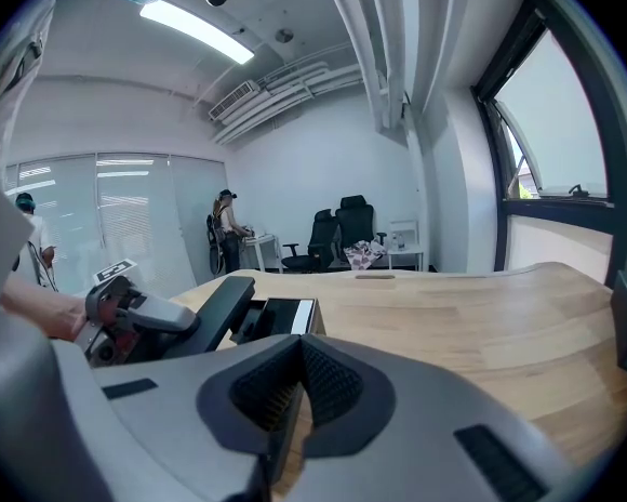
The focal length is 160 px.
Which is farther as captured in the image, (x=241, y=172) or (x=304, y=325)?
(x=241, y=172)

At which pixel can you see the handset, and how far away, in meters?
(207, 309), 0.159 meters

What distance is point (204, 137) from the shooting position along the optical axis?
7.709 feet

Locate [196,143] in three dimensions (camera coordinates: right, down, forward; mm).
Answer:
(-2064, -1958, 2212)

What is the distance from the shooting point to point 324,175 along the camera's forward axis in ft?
7.846

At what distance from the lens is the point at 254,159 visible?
2.783 m

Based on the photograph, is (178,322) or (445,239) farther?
(445,239)

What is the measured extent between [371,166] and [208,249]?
2926 millimetres

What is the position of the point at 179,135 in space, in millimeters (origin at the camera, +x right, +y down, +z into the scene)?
(-2207, -1976, 1916)

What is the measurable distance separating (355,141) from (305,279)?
2.385 metres

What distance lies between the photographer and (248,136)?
2746mm

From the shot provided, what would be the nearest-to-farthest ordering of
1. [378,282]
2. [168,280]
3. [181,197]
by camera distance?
[378,282]
[168,280]
[181,197]

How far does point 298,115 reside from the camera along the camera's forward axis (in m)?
2.303

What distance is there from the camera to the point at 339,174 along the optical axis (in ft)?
7.559

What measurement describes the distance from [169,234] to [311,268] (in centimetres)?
217.8

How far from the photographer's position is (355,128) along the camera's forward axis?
2.055 metres

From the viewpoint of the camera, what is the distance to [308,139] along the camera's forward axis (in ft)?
7.684

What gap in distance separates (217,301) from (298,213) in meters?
2.617
